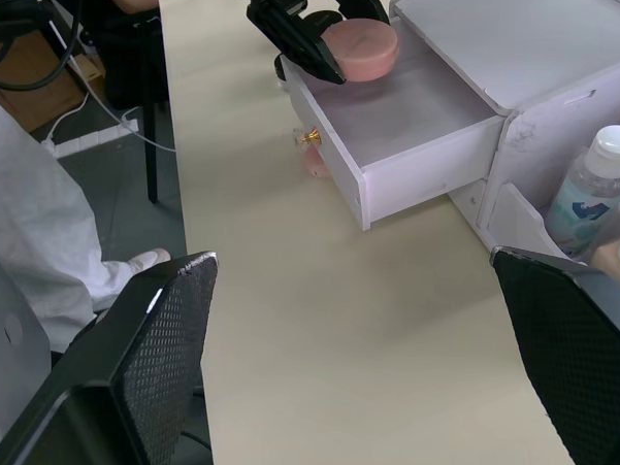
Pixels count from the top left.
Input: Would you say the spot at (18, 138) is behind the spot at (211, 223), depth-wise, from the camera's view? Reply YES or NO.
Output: YES
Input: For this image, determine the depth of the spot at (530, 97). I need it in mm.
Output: roughly 246 mm
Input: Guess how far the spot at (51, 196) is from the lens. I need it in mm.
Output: roughly 829 mm
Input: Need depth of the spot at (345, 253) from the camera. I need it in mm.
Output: roughly 341 mm
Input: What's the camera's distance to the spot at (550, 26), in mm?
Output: roughly 286 mm
